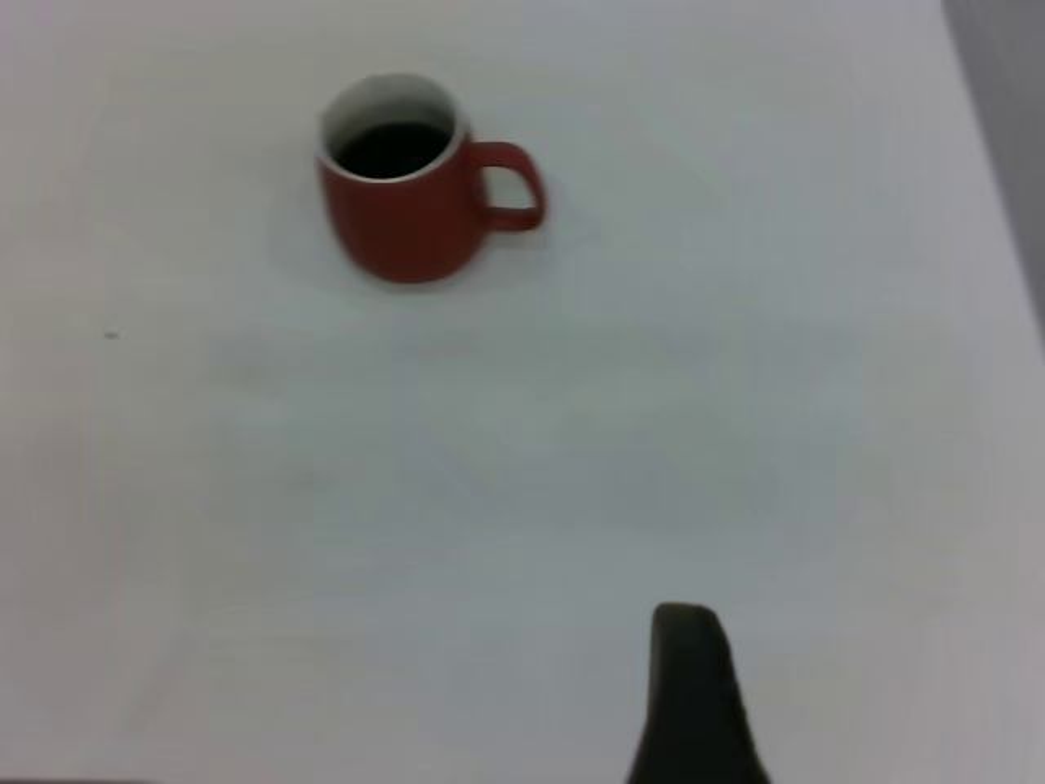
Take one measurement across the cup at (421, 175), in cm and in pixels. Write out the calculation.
Actual size ≈ 10.6 cm
Endpoints: (367, 78), (468, 260)
Apparent size = √((468 − 367)² + (260 − 78)²) = 208 px
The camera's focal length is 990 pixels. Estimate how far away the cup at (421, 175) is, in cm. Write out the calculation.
Distance = focal length × actual size / apparent size = 990 × 10.6 / 208 = 50.5 cm
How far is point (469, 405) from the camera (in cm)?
47.4
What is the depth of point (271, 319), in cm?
50.7
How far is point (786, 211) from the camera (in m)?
0.52
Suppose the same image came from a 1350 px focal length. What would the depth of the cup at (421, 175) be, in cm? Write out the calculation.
Distance = focal length × actual size / apparent size = 1350 × 10.6 / 208 = 68.8 cm
